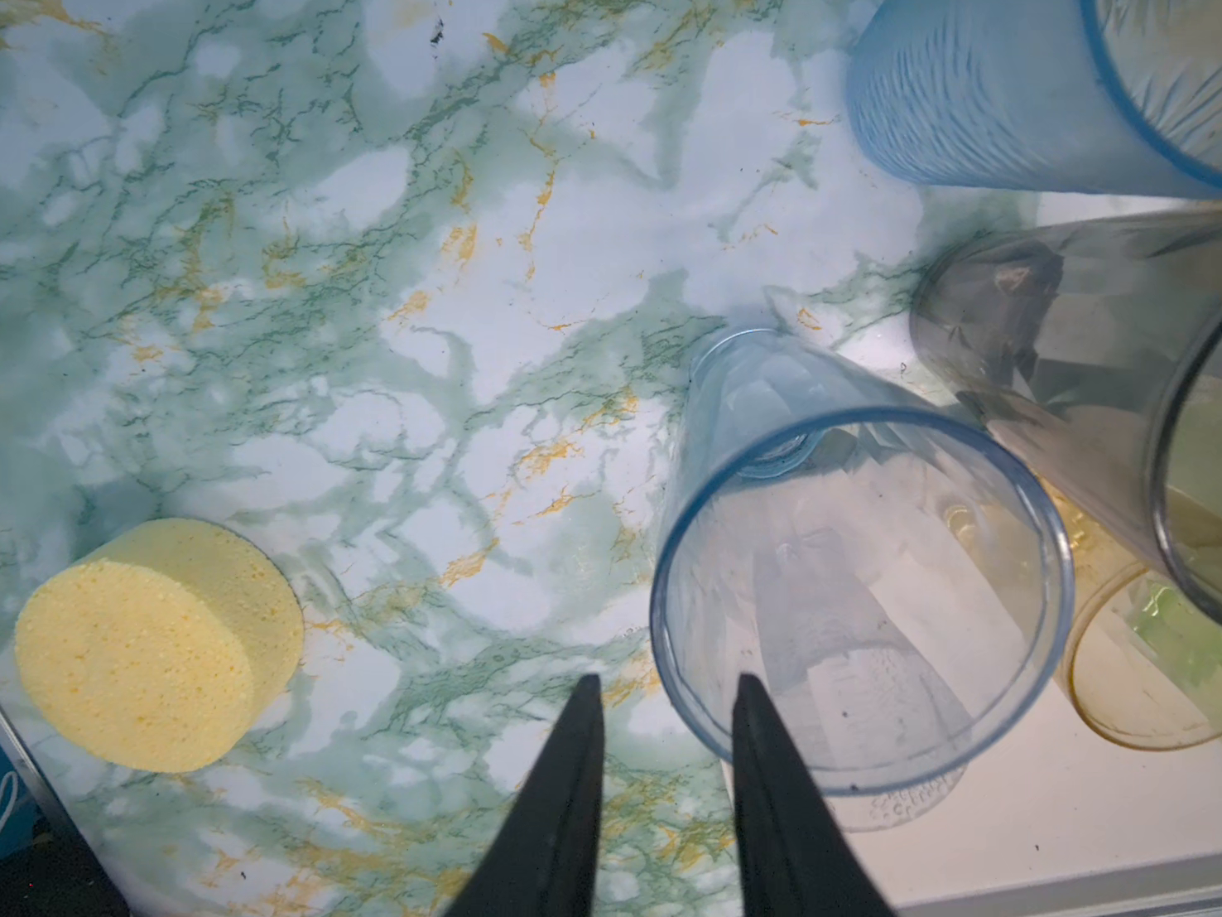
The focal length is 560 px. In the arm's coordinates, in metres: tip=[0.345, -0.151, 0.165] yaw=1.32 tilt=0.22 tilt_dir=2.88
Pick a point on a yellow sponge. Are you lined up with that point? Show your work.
Yellow sponge: at (162, 633)
Where the gripper would land: (657, 633)
Gap right in the picture: about -0.212 m
Gap up in the picture: about -0.080 m
Picture right, in the arm's axes = (cos(yaw), sin(yaw)) = (cos(1.32), sin(1.32)) = (0.248, 0.969)
Picture up, in the arm's axes = (-sin(yaw), cos(yaw)) = (-0.969, 0.248)
Move = gap right * picture right + gap up * picture up = -0.212 * (0.248, 0.969) + (-0.080) * (-0.969, 0.248) = (0.025, -0.225) m
Target = tip + move = (0.345, -0.151) + (0.025, -0.225) = (0.370, -0.376) m
Length of the move = sqrt(0.025^2 + (-0.225)^2) = 0.226 m
Lined up (within 0.02 m)? 0.226 >= 0.02, so no
